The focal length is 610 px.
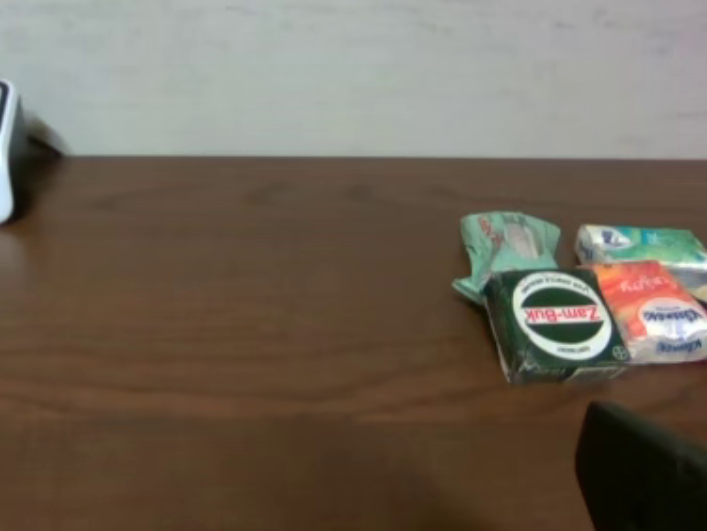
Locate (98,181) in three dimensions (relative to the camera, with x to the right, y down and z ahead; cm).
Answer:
(-23.5, -7.7, 53.2)

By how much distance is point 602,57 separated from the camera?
0.603 metres

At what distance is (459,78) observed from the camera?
1.941ft

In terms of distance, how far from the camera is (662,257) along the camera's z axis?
44.8 centimetres

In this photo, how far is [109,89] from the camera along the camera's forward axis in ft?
1.782

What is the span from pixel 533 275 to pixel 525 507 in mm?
139

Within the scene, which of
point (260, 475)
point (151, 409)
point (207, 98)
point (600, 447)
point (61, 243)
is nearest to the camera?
point (600, 447)

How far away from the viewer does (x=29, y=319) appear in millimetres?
364

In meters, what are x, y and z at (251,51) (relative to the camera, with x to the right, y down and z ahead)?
(-0.094, -0.196, 0.546)

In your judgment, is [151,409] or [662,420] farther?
[662,420]

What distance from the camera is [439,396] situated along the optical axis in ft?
1.150

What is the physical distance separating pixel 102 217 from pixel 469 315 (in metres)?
0.295

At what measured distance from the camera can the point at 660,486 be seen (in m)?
0.081

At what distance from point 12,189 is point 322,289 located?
25.5 centimetres

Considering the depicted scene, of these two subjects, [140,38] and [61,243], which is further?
[140,38]

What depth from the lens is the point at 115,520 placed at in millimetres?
260

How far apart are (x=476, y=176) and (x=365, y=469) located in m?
0.371

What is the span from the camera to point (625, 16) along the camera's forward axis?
585mm

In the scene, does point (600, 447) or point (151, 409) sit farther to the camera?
point (151, 409)

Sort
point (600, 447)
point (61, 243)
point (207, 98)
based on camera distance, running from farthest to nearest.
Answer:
point (207, 98) → point (61, 243) → point (600, 447)

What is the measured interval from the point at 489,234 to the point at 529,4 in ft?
0.801

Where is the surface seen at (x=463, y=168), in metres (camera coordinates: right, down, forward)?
(0.104, -0.095, 0.621)

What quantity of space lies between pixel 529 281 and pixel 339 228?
168 millimetres
